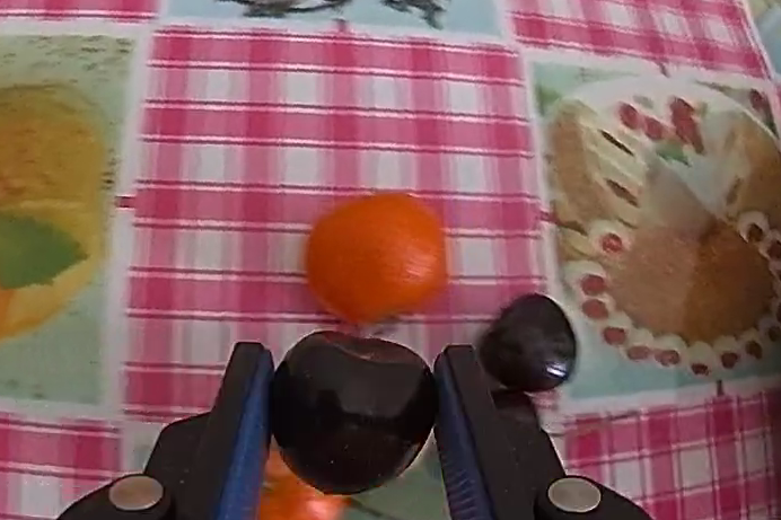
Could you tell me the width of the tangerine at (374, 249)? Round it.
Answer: 4 cm
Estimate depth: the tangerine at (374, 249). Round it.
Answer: 16 cm
